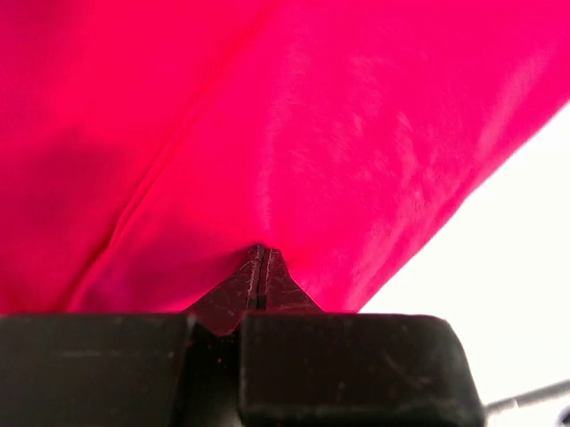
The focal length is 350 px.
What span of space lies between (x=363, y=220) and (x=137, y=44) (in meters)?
0.10

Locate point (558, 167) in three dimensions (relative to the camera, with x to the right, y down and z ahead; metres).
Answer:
(0.144, -0.025, 0.177)

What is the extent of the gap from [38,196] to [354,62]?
4.72 inches

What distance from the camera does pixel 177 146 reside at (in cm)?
12.2

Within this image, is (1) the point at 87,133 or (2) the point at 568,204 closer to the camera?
(1) the point at 87,133

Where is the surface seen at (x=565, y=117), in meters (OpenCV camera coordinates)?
(0.134, -0.046, 0.161)

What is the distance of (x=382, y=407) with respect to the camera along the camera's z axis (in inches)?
1.15

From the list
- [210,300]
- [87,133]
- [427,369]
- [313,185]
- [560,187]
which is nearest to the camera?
[427,369]

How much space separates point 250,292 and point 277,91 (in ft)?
0.23

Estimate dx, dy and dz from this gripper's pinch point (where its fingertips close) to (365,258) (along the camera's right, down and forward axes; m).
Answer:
(0.045, 0.002, 0.009)

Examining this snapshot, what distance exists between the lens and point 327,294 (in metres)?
0.16

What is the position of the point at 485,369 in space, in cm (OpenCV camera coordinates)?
(16.6, 12.2, 27.7)

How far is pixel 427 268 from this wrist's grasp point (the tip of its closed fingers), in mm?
96

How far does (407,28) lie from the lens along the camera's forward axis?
0.400ft

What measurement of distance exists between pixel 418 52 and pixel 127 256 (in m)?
0.13

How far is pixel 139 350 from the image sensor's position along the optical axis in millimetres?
32

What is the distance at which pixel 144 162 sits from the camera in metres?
0.12

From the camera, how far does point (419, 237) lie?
0.16 meters

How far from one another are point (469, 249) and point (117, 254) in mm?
178

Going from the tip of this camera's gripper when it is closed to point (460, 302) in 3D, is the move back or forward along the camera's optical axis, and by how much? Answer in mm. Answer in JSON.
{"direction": "forward", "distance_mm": 67}

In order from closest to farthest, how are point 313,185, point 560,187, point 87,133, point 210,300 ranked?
point 210,300
point 87,133
point 313,185
point 560,187

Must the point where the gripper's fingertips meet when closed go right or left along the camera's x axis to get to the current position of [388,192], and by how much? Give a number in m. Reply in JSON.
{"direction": "right", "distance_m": 0.052}

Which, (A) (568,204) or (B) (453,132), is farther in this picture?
(A) (568,204)

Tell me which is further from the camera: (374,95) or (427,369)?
(374,95)

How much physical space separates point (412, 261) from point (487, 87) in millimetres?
89

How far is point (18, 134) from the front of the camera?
0.361 feet

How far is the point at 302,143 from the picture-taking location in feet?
0.43
